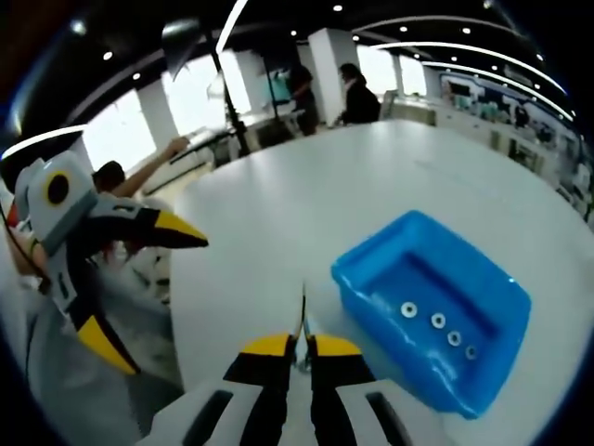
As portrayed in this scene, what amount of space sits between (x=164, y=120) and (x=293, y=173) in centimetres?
386.6

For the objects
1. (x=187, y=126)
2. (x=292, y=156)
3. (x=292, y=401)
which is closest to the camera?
(x=292, y=401)

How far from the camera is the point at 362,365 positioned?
66 millimetres

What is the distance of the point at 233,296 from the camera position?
21.3 centimetres

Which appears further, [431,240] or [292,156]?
[292,156]

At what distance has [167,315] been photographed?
7.91 inches

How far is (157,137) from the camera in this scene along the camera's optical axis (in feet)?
8.706

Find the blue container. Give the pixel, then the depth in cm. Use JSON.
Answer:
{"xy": [380, 264], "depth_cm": 19.2}

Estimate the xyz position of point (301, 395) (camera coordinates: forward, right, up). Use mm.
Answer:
(124, 2, -129)

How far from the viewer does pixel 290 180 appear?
416 mm

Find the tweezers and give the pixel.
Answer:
(303, 318)

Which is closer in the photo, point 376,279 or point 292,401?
point 292,401

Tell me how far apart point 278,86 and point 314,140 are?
4.012 ft

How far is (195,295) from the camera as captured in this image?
22.1cm

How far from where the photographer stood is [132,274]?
0.591m

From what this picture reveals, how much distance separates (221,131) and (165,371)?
0.753 metres

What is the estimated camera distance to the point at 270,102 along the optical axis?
1.511 metres

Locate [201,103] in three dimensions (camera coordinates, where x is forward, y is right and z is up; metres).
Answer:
(2.708, -1.821, 2.514)

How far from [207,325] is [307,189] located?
292 millimetres
